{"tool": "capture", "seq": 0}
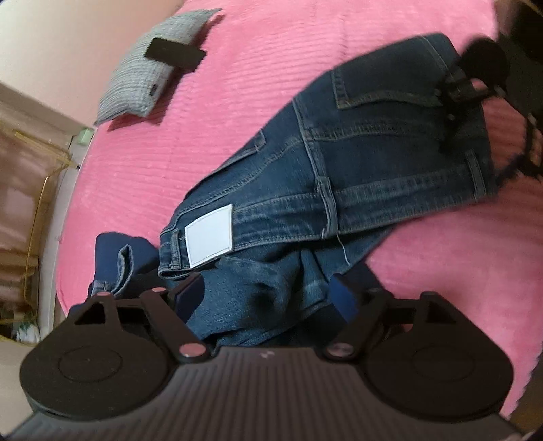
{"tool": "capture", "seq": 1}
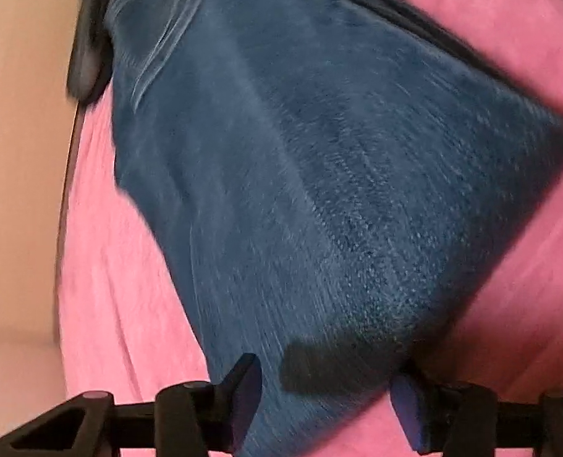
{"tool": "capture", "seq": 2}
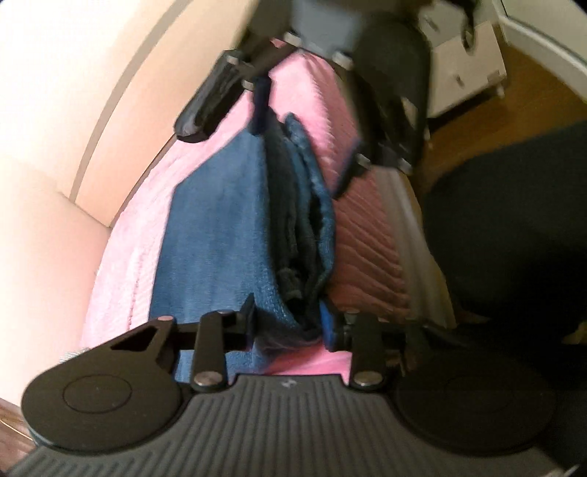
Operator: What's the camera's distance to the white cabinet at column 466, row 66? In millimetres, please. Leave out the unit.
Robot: 533
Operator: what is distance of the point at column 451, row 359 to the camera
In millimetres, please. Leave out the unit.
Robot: 63
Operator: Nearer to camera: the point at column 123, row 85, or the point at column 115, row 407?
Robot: point at column 115, row 407
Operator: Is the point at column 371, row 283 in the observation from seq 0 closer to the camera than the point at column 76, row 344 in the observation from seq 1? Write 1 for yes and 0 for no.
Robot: 1
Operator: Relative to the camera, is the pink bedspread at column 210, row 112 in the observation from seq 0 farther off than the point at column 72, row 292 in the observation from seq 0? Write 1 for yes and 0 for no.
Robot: 0
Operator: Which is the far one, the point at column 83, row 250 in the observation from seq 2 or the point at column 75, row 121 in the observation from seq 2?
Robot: point at column 83, row 250 in the observation from seq 2
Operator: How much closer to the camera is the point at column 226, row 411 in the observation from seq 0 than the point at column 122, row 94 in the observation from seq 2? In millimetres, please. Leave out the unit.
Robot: 759
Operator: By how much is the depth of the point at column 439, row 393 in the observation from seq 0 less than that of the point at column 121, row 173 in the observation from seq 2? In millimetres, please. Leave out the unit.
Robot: 1039
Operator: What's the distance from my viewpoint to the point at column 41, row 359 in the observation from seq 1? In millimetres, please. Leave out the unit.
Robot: 1409
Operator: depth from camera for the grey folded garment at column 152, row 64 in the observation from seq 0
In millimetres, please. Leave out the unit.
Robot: 482
